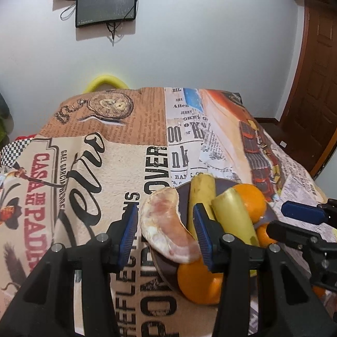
the pomelo segment at pixel (166, 222) depth (from camera): 16 centimeters
the surface at (279, 122) depth beyond the surface at (94, 190): 153 centimeters
distant one of the surface at (251, 218), the surface at (219, 95): The surface at (219, 95)
line length the pomelo segment at pixel (166, 222) to the surface at (251, 218): 11 centimeters
the surface at (262, 64) vs the surface at (291, 86) closest: The surface at (262, 64)
